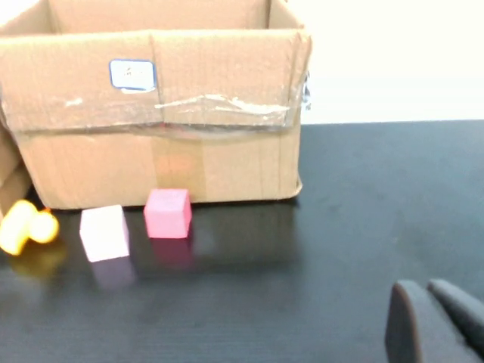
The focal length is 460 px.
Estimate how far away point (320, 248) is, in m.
0.438
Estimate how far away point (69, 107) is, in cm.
42.2
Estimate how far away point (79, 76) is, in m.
0.402
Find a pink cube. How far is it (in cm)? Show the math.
Location: (169, 208)
Endpoints: (167, 189), (167, 237)
Size in the image = 237 - 189 = 48 px
True size ≈ 4.9 cm
Depth = focal length · true size / size in the image = 460 · 4.9 / 48 = 47.0 cm
